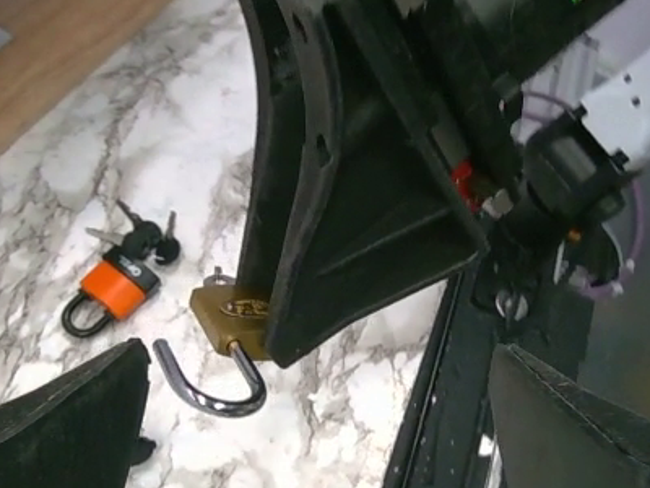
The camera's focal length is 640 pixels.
forward reach from the fingertips to the padlock seen at 231,313 - 2 in
forward reach from the fingertips to the key seen at 166,252 - 10 in
sideways offset of the key seen at 166,252 from fingertips - 5 in to the left
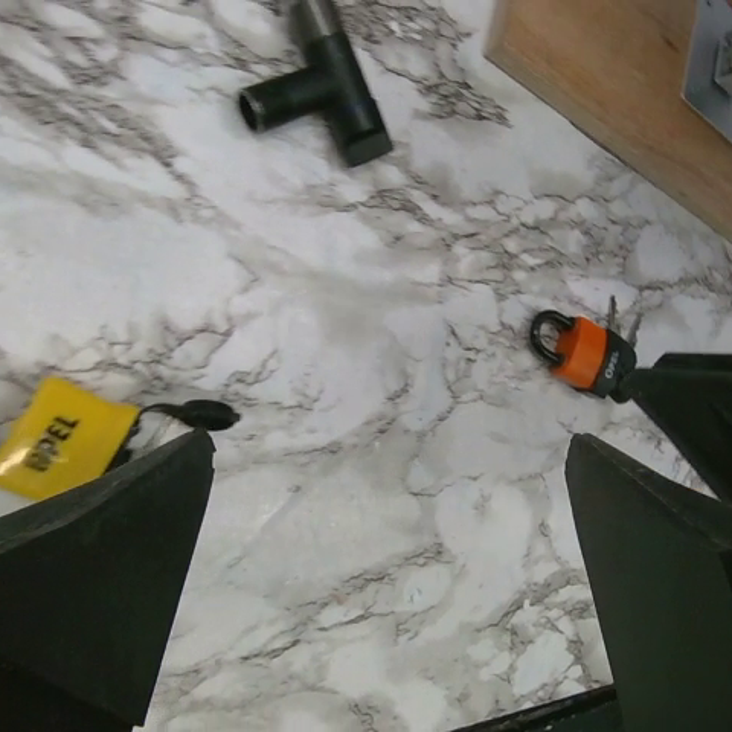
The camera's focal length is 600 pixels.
forward reach from the fingertips to the black T-shaped pipe fitting - 8 in
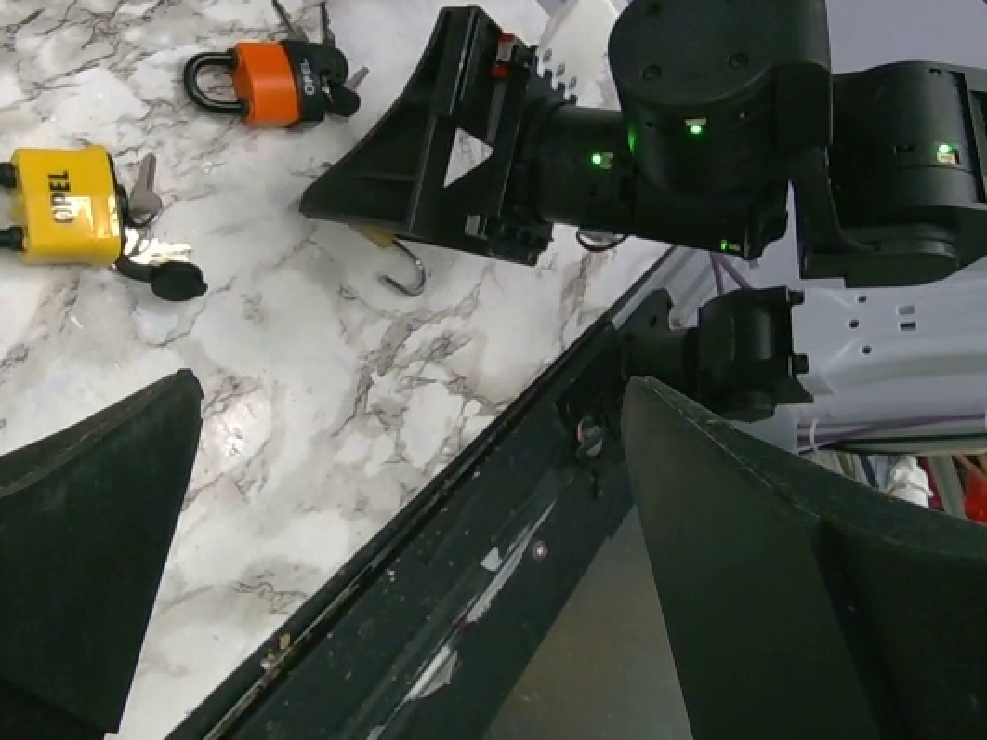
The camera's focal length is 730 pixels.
forward reach from the fingertips to the padlock seen at 67,196 - 5 in
